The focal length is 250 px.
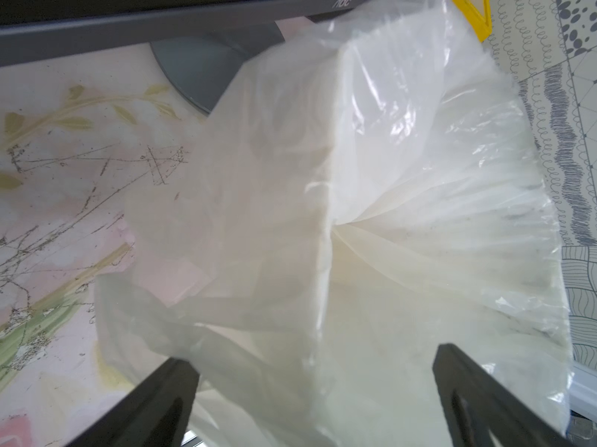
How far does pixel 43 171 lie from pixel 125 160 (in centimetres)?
6.6

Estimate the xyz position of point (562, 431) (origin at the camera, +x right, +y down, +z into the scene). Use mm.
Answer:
(158, 116, 139)

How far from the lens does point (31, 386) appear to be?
240 millimetres

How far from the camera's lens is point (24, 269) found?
247 millimetres

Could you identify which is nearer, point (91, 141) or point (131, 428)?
point (131, 428)

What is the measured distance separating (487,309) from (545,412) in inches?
2.59

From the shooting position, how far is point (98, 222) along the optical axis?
276mm

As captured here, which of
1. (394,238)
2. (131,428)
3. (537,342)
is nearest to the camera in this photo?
(131,428)

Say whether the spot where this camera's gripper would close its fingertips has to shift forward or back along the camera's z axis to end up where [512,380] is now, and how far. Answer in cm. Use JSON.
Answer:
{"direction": "forward", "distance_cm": 5.8}

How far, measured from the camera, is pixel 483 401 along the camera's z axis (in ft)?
0.226

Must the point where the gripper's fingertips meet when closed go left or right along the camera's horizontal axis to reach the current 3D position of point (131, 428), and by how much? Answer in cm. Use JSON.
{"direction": "left", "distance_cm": 5.0}

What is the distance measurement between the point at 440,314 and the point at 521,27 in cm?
71.3

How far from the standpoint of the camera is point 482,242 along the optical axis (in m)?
0.202

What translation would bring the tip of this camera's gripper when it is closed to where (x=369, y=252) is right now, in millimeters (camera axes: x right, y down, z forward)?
(68, -20, 162)

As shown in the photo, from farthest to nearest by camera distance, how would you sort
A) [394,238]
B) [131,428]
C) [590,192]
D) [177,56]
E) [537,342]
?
[590,192] → [177,56] → [394,238] → [537,342] → [131,428]

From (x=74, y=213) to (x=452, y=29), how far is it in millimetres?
343

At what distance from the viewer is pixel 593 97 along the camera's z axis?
45.1 cm

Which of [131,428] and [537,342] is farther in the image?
[537,342]

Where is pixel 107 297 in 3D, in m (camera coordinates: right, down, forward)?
(-0.185, 0.067, 0.262)

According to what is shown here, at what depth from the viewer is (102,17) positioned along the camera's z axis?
0.113 m

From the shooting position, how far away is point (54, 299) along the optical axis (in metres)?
0.253

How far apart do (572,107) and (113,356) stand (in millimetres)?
862

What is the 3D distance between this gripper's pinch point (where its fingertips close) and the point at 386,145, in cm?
8.8

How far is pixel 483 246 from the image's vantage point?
201 mm

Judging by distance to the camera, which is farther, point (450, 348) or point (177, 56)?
point (177, 56)

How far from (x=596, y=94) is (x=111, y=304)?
2.808ft

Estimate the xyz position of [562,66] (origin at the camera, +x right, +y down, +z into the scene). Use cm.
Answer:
(56.5, -31.4, 48.3)
